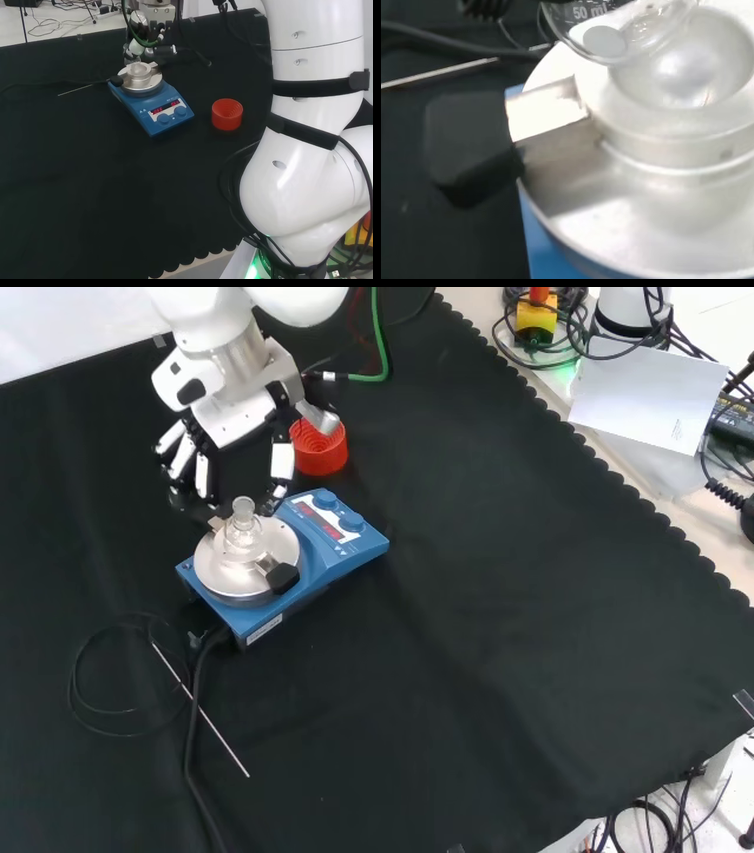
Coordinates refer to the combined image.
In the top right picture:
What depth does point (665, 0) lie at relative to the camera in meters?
0.151

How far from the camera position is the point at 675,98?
186 millimetres

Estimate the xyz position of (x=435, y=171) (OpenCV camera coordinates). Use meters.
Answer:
(-0.043, 0.010, 0.180)

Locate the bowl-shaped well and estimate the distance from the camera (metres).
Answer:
(698, 76), 0.190 metres

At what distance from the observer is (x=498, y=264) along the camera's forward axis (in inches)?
11.16

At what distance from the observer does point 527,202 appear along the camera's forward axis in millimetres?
193

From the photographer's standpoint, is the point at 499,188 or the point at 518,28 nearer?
the point at 499,188

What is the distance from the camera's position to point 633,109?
17.8cm

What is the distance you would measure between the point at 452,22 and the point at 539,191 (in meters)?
0.261

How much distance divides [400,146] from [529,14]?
13.9cm

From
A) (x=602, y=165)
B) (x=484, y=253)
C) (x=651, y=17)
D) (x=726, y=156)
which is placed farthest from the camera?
(x=484, y=253)

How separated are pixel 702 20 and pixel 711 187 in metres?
0.064

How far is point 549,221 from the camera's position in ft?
0.614

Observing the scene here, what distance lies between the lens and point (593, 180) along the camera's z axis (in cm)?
19.3

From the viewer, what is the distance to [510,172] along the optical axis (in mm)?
187

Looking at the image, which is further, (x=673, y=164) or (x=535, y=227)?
(x=535, y=227)

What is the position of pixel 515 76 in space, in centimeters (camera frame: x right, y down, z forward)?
(-3.5, -4.3, 36.7)
